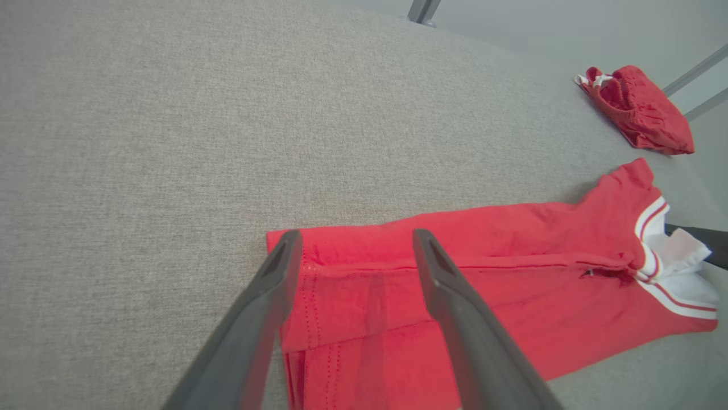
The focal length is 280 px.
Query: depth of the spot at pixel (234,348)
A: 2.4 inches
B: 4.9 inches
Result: A
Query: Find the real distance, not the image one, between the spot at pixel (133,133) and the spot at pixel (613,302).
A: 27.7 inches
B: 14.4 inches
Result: B
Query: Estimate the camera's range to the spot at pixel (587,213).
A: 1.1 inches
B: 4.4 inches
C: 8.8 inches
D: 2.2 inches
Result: C
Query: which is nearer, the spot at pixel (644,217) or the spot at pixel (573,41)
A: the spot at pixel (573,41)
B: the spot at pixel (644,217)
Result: B
